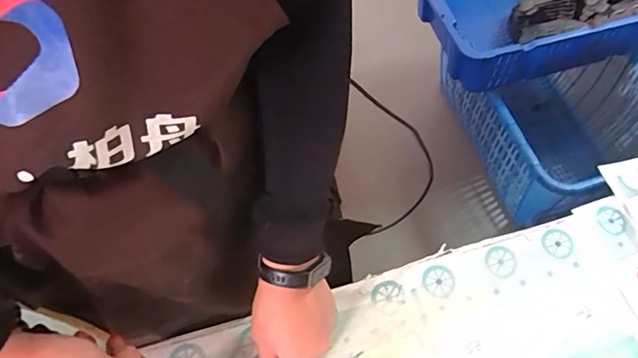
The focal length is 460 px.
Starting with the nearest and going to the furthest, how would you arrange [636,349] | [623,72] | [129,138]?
[129,138] < [636,349] < [623,72]

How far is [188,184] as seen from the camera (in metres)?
0.381

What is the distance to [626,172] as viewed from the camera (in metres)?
0.609

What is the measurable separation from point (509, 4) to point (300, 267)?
1.142m

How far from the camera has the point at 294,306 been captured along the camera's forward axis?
1.514 ft

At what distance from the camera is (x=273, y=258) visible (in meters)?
0.458

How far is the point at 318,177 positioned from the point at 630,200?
0.443m

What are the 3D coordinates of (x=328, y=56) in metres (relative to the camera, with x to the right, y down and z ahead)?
(0.009, -0.111, 0.411)

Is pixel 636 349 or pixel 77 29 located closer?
pixel 77 29

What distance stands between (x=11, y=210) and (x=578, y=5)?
1.364m

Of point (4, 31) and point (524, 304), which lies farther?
point (524, 304)

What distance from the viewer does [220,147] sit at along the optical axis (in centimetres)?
39.6

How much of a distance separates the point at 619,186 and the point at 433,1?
0.700m

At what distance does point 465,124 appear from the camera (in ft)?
4.819

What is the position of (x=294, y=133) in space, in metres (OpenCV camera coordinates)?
(-0.022, -0.044, 0.444)

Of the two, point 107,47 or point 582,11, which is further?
point 582,11

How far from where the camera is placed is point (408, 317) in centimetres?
56.4

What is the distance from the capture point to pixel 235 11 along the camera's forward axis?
0.816ft

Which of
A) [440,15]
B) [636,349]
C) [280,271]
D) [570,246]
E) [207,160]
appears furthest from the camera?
[440,15]

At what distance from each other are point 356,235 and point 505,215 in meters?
0.875

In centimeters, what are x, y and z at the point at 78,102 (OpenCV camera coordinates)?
(-12.2, -4.0, 25.0)

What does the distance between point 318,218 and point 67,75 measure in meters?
0.262

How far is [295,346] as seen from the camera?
47.2 cm
